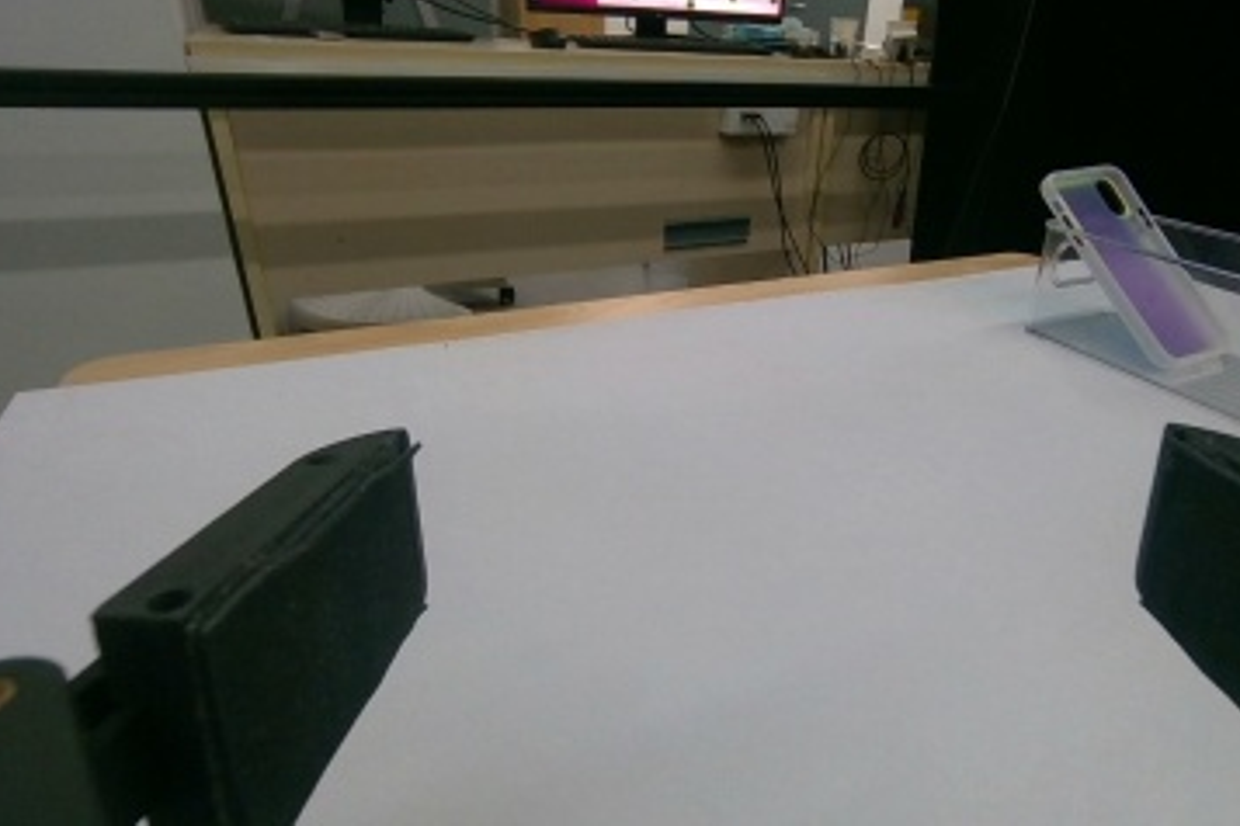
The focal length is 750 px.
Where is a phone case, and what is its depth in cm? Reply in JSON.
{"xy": [1088, 192], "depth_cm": 49.3}
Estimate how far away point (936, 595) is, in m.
0.258
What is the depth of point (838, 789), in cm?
18.9
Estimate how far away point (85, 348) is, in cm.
119.2
